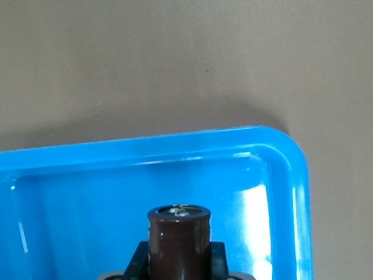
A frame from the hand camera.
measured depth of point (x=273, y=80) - 9 inches
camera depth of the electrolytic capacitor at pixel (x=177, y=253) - 5 inches
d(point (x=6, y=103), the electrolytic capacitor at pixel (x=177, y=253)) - 8 inches
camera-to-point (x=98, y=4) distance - 9 inches
